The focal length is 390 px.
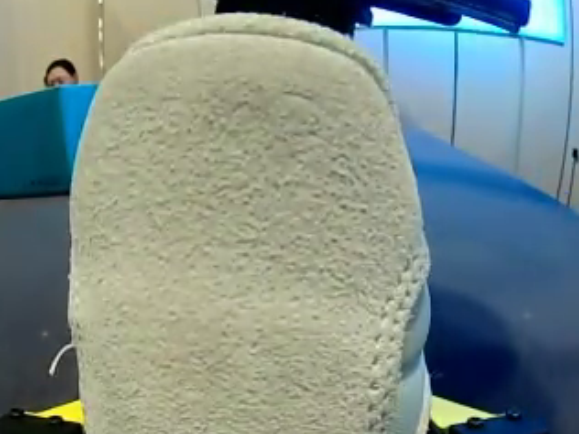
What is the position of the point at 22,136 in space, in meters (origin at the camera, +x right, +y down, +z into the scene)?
(-0.345, -0.113, 0.412)

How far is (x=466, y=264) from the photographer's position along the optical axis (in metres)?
0.26

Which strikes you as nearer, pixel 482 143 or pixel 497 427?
pixel 497 427

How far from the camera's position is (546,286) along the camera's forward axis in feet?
0.74

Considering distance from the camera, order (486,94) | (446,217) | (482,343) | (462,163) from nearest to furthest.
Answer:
(482,343) < (446,217) < (462,163) < (486,94)

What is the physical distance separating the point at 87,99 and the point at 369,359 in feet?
1.74

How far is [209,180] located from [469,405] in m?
0.14

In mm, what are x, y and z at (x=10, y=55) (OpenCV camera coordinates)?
(-1731, -1069, 1826)

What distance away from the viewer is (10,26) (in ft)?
5.77

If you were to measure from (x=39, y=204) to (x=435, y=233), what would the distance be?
0.44 metres

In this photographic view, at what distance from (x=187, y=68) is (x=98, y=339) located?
0.147 feet

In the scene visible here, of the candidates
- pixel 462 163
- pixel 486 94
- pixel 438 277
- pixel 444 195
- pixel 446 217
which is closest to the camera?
pixel 438 277

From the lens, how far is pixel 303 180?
0.05 metres

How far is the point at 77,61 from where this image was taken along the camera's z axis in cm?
235.5

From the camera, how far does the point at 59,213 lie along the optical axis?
1.213ft

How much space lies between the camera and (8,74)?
72.81 inches

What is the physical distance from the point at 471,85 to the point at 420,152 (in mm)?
1641

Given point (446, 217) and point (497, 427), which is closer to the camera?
point (497, 427)

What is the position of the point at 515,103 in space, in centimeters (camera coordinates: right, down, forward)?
(132.0, -68.2, 192.0)

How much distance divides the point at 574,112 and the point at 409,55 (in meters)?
1.12

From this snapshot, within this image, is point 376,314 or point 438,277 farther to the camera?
point 438,277

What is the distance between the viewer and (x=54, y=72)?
5.735ft

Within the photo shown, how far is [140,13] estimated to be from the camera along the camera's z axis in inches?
92.20
